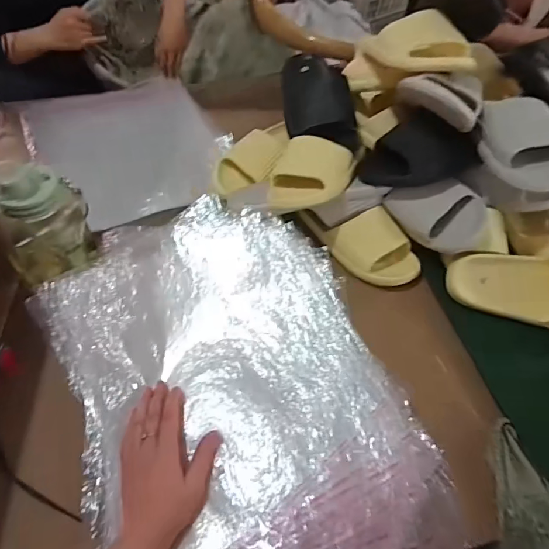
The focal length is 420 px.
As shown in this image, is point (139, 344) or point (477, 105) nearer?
point (139, 344)

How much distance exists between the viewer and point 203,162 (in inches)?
27.60

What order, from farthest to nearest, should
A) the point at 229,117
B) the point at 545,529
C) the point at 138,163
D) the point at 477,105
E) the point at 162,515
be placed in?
the point at 229,117 → the point at 138,163 → the point at 477,105 → the point at 545,529 → the point at 162,515

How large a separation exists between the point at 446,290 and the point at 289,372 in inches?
11.57

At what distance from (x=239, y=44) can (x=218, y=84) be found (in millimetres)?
157

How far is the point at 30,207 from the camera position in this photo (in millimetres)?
472

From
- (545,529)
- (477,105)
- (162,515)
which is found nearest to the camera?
(162,515)

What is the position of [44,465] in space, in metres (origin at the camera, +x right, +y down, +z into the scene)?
(-0.276, 0.227, 0.483)

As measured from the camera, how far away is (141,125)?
847mm

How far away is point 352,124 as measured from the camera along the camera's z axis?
69.9cm

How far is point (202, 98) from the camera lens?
36.49 inches

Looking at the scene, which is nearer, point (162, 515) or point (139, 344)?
point (162, 515)

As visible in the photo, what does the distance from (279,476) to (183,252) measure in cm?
31.6

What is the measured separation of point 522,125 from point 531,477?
0.455 m

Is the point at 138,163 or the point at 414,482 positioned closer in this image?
the point at 414,482

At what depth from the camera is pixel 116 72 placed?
1009mm

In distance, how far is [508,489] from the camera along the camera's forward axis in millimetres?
493

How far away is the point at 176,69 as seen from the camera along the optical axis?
1.026 m

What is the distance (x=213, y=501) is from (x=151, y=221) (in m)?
0.417

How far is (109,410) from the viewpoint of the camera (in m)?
0.485

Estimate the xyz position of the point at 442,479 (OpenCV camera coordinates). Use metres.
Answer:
(0.189, 0.236, 0.502)

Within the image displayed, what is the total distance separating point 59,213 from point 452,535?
23.16 inches

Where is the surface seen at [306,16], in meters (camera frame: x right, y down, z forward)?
(0.158, -1.419, 2.336)
